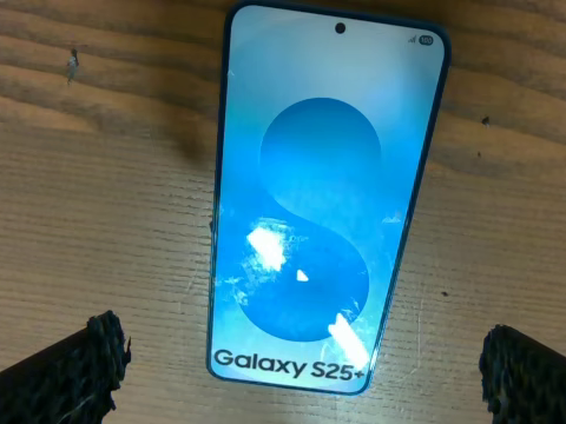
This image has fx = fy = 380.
If we only count the gripper's forward direction, how far is the phone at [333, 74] from the fingertips?
=> 6.5 cm
do i go right to grab the phone?
=> yes
In its own camera frame, must the tool tip rise or drop to point straight at the phone?
=> up
